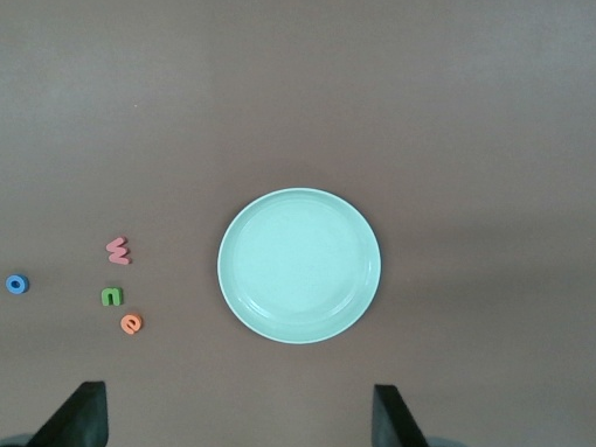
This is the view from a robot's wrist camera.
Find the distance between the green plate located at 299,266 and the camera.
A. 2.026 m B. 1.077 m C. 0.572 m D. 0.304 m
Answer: C.
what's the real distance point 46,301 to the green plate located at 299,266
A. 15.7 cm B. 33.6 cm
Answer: B.
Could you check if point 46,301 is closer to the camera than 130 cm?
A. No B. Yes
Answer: B.
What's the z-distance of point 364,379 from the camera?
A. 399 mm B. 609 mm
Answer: B.
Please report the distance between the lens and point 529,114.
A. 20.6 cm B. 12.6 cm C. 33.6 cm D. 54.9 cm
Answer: D.
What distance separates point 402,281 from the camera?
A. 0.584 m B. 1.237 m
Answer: A.
